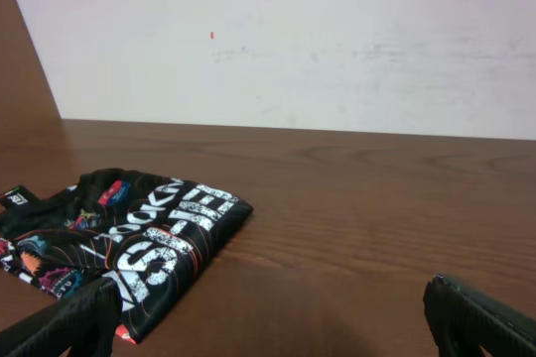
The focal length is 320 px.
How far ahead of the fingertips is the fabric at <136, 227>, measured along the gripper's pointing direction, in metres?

0.197 m.

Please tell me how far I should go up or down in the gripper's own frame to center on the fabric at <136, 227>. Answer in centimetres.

11.3 cm down.

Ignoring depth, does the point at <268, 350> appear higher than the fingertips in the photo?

No.

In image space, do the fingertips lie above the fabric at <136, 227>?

No.

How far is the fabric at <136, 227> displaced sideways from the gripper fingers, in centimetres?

13.7 cm to the left.

